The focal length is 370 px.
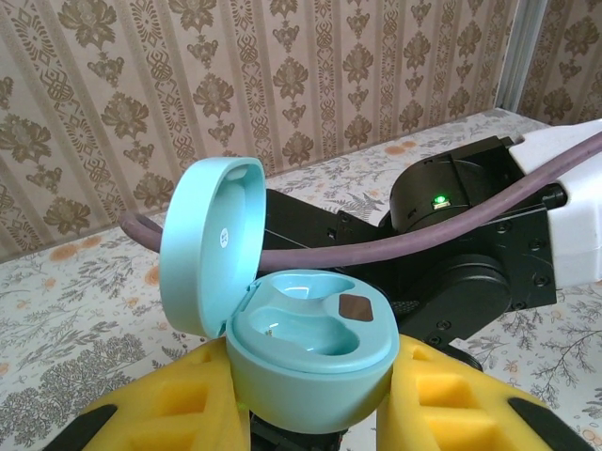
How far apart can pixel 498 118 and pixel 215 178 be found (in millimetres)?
913

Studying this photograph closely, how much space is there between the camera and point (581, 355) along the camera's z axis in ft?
1.194

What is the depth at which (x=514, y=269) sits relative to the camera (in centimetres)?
15.7

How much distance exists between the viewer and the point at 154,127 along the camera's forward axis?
1.954 feet

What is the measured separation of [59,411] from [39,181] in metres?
0.363

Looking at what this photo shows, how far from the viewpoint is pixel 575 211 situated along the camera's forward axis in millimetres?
140

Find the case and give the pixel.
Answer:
(315, 352)

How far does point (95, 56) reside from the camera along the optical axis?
512 millimetres

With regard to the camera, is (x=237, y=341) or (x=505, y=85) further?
(x=505, y=85)

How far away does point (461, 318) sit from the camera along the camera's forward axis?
0.160 metres

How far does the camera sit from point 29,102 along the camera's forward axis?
0.506 m

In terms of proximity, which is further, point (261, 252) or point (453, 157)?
point (453, 157)

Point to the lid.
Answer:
[209,246]

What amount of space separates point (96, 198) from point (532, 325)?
0.656m

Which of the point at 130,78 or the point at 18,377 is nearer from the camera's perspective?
the point at 18,377

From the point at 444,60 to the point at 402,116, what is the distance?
14.3 centimetres

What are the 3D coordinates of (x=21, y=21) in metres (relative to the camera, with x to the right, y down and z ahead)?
(-0.359, -0.260, 0.461)

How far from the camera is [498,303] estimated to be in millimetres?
152

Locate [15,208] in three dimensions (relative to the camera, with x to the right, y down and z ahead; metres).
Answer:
(-0.451, -0.028, 0.566)
